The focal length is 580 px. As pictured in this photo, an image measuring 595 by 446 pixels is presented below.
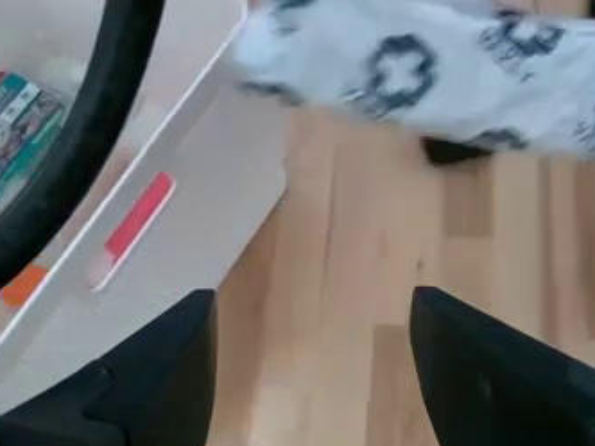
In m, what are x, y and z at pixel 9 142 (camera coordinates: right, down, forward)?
(-0.274, -0.077, 0.534)

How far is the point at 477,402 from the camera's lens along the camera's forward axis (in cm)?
8.1

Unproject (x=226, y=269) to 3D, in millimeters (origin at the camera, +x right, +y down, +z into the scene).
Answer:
(-61, 39, 491)

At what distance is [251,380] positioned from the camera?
46.5 centimetres

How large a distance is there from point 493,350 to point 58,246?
519mm

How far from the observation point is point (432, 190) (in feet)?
1.64

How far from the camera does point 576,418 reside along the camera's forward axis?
0.202 feet

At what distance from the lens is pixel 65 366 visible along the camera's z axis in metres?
0.34

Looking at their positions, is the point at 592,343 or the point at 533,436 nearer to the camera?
the point at 533,436

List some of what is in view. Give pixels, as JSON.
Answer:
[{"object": "packet", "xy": [513, 65]}]

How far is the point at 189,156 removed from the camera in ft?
1.13

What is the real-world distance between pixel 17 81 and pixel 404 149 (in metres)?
0.39

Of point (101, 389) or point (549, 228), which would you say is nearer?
point (101, 389)

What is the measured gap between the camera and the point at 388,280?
1.562 feet

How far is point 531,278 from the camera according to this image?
458mm

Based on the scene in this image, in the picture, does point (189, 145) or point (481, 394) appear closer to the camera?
point (481, 394)

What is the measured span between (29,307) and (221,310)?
22.2cm

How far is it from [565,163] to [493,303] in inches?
5.28
